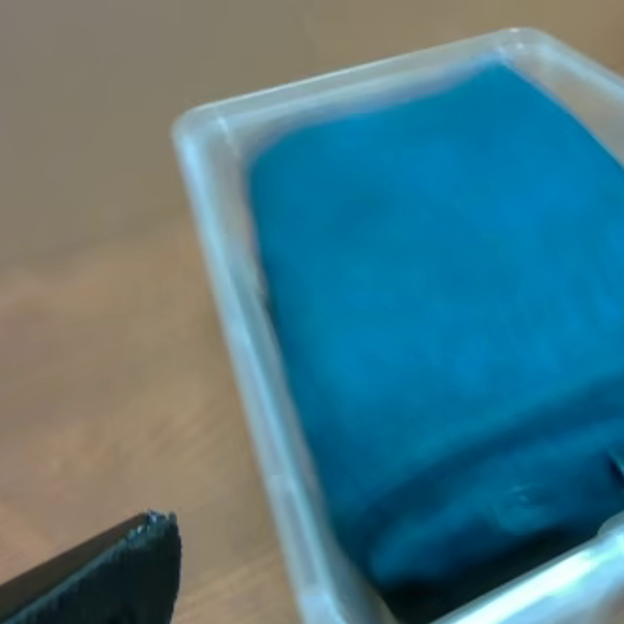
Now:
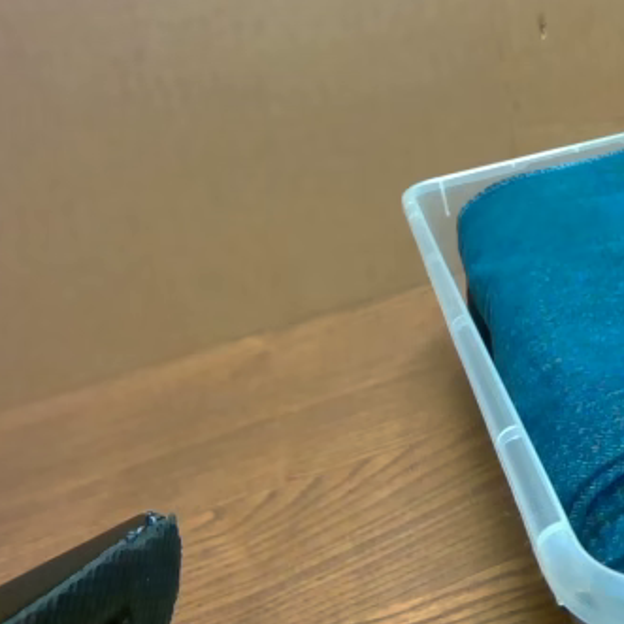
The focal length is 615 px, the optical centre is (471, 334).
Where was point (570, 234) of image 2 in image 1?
[355, 213]
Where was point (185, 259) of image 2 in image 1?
out of view
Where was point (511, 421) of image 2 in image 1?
[283, 468]
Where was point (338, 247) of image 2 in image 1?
[113, 165]
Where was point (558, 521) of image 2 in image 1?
[318, 580]
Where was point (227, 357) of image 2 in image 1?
out of view
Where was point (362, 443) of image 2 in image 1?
[161, 402]
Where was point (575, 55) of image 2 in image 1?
out of view
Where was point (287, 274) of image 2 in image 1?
[53, 197]
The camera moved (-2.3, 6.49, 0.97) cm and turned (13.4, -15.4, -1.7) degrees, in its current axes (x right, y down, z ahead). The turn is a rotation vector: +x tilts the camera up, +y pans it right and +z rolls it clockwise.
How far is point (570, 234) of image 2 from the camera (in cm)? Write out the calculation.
Same point in image 1: (355, 213)
Lens distortion: small
Without the rotation = (355, 213) rotated by (-13.4, 15.4, 1.7) degrees = (524, 359)
Shift in y = 359 - 234 = 125 px
Pixels from centre = 359 - 334 = 25 px
Depth = (focal length × move down - pixels from centre × move ahead) / shift = (615 × 6.49 - 25 × 0.97) / 125 = (3991.35 - 24.25) / 125 = 3967.1 / 125 = 31.7 cm
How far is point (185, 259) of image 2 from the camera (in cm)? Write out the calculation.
Same point in image 1: out of view, so can't triangulate
Depth by eye ≈ 55.8 cm
